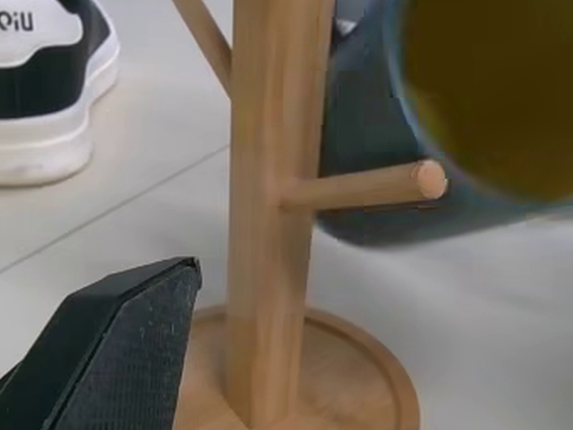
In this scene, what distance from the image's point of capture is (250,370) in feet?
0.791

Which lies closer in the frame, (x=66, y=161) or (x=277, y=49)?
(x=277, y=49)

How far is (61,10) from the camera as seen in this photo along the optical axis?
0.416 meters

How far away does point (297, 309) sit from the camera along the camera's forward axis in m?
0.236

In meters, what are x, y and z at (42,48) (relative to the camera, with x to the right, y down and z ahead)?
(-0.140, -0.096, 0.406)

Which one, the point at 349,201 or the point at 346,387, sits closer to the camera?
the point at 349,201

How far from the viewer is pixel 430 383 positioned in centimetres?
29.1

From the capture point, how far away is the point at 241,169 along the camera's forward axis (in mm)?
206

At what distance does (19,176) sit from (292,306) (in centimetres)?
25.2

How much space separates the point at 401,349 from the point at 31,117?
0.846ft

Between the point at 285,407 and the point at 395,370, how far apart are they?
0.166 ft

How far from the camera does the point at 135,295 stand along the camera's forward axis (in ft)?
0.268

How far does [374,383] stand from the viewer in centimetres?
27.5

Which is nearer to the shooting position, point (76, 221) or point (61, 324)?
point (61, 324)

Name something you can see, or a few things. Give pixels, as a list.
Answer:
- mug [499,83]

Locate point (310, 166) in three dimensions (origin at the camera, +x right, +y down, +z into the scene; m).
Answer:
(0.008, -0.015, 0.206)

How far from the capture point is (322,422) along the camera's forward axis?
0.257 metres

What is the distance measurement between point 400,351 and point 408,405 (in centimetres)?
5.1
